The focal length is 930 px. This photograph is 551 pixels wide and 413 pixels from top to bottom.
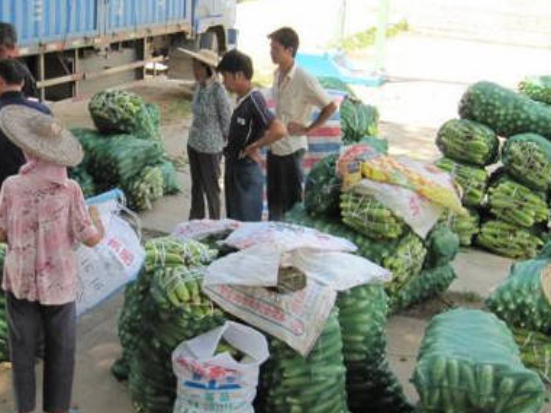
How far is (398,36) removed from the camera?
24.3 metres

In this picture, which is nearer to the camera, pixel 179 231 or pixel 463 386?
pixel 463 386

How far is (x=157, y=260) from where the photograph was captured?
14.4 feet

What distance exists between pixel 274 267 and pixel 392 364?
1.72m

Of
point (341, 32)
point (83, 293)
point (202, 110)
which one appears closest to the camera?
point (83, 293)

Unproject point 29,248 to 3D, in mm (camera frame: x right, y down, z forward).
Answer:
(-1068, 183, 4030)

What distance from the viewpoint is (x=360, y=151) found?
5.83 meters

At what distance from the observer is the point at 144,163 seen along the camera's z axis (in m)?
7.98

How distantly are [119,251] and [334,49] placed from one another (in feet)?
47.8

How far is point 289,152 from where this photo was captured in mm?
6658

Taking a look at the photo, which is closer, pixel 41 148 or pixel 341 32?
pixel 41 148

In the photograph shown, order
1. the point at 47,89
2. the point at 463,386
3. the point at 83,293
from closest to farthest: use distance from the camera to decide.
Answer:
the point at 463,386 → the point at 83,293 → the point at 47,89

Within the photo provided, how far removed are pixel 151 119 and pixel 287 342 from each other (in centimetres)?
492

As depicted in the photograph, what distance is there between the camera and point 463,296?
672 cm

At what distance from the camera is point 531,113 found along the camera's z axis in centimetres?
765

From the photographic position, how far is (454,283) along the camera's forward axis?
698cm

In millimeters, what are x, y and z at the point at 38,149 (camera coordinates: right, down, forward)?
(-1008, -240, 3945)

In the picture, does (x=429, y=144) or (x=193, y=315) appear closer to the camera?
(x=193, y=315)

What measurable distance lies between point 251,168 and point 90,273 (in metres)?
2.09

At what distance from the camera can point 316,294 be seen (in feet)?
13.4

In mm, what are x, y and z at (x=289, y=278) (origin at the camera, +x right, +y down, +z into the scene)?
(61, 323, 4131)

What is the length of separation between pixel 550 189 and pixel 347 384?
3426 millimetres

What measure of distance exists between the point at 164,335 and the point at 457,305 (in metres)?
3.01
